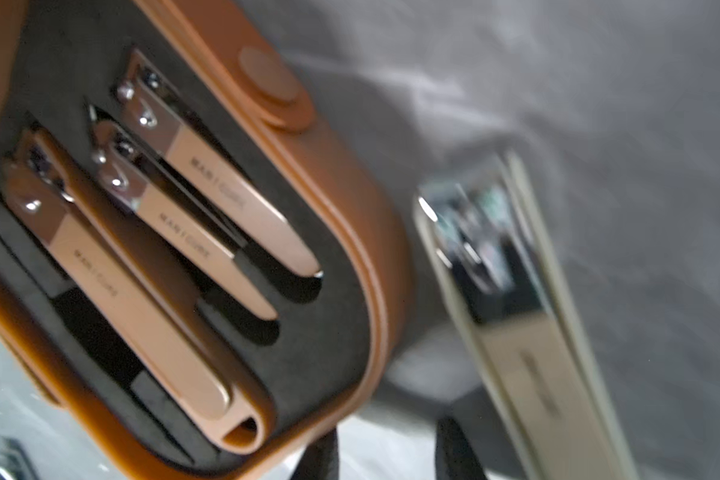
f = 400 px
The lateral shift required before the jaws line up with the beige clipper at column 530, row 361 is three centimetres right.
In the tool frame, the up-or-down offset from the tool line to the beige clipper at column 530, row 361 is three centimetres up.
